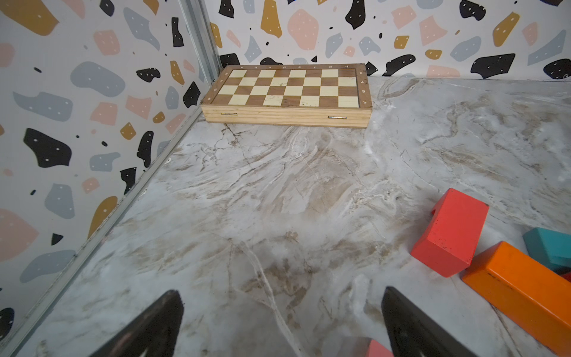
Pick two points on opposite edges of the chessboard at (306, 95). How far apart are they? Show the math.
True span ≈ 24.5 cm
Edges: (205, 95), (370, 95)
Apparent span = 370 − 205 = 165 px
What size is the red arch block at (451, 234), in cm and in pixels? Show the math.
True span ≈ 6.5 cm
Edges: (434, 270), (471, 197)
Apparent span = √((471 − 434)² + (270 − 197)²) = 82 px
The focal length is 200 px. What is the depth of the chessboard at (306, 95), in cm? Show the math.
Depth = focal length × true span ÷ apparent span = 200 × 24.5 ÷ 165 = 29.7 cm
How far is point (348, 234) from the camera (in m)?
0.19
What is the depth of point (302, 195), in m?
0.22
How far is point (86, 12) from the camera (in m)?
0.23
